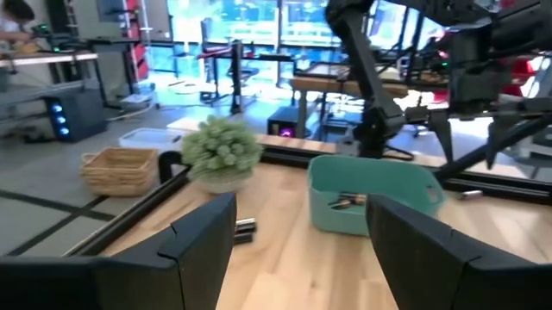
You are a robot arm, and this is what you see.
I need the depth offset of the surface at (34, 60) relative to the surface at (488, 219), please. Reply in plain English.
The camera's distance to the surface at (34, 60) is greater than its distance to the surface at (488, 219) by 2.1 m.

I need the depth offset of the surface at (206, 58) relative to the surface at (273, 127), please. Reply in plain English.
The camera's distance to the surface at (206, 58) is greater than its distance to the surface at (273, 127) by 1.8 m.

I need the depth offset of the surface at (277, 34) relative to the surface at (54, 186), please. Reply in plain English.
The camera's distance to the surface at (277, 34) is greater than its distance to the surface at (54, 186) by 2.0 m.

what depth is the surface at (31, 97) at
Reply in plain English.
The camera sees the surface at (31, 97) at a depth of 2.6 m.

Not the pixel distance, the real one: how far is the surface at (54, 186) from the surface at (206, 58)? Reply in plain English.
The surface at (54, 186) and the surface at (206, 58) sit about 2.7 m from each other.

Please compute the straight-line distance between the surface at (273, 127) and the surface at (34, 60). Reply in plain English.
The distance of the surface at (273, 127) from the surface at (34, 60) is about 2.3 m.

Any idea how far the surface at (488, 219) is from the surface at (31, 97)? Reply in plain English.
The vector from the surface at (488, 219) to the surface at (31, 97) has a length of 3.5 m.

